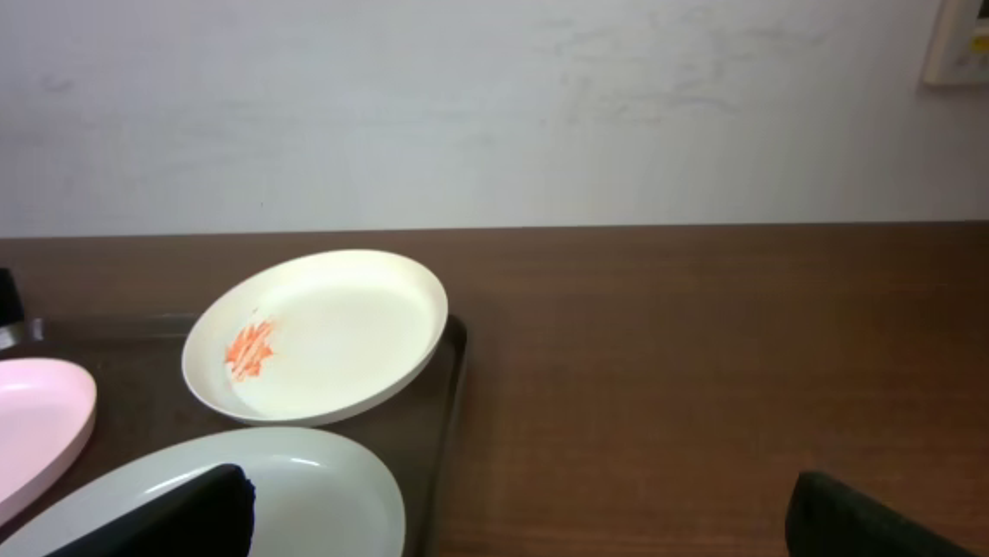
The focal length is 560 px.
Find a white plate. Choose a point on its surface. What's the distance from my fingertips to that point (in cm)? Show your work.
Where the fingertips would meet: pixel (515, 496), depth ~ 9.5 cm
White plate: pixel (312, 341), depth ~ 43.0 cm
Forward = object depth - fingertip depth = 43.0 - 9.5 = 33.5 cm
Right of the fingertips ~ -15.7 cm
Down from the fingertips ~ 0.5 cm
Total distance = sqrt(forward**2 + right**2 + down**2) = sqrt(33.5**2 + (-15.7)**2 + 0.5**2) = 37.0 cm
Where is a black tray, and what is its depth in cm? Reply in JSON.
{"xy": [151, 416], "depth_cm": 37.7}
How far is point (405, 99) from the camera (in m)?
0.569
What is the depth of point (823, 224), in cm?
59.9
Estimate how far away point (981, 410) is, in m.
0.344
